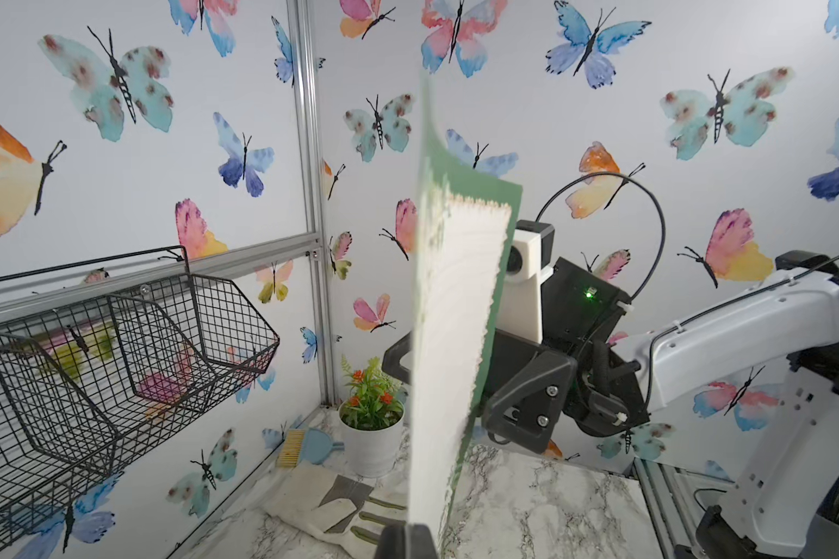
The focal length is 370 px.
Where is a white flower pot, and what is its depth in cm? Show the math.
Position in the image: (373, 447)
Endpoints: (344, 448), (399, 447)
Apparent size = sqrt((399 - 344)**2 + (448 - 447)**2) = 55 px
Physical size ~ 10.4 cm
Depth = focal length * physical size / apparent size = 370 * 10.4 / 55 = 70.0 cm
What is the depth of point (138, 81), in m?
0.45
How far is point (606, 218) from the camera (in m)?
0.65
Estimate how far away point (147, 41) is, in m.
0.45
